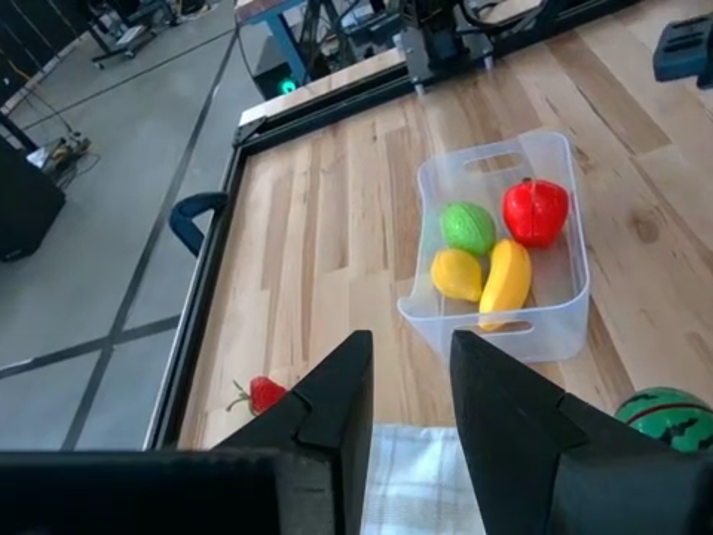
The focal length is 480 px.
> From the wrist camera's view, on which side of the gripper, right or left, could another object sit while sharing the banana's side?
right
> Is the statement 'the banana is to the right of the gripper, as the camera sees it' true or false?
true
